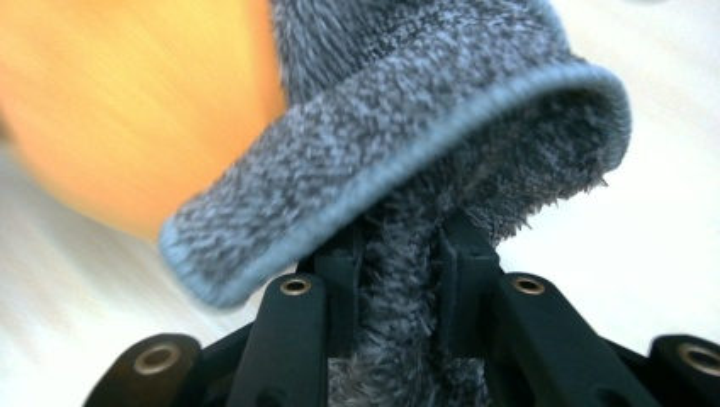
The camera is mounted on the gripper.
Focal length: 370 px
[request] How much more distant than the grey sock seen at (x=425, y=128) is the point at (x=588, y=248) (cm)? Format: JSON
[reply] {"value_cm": 10.7}
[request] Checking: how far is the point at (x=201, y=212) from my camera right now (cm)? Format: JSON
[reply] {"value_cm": 7.3}
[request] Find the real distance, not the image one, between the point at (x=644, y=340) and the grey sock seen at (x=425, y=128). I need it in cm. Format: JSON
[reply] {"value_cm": 16.4}
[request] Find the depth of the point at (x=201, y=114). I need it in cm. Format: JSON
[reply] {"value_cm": 11.2}
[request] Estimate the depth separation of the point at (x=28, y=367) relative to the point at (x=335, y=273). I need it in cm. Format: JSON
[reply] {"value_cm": 8.4}
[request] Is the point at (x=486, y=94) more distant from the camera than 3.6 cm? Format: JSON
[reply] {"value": true}
